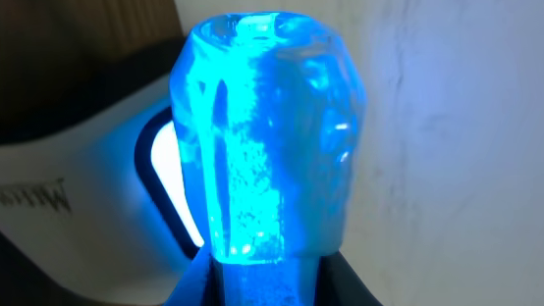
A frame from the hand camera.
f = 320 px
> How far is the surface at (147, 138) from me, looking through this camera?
10.1 cm.
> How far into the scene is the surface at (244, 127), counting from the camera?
6.2 cm.
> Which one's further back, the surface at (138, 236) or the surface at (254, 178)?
The surface at (138, 236).
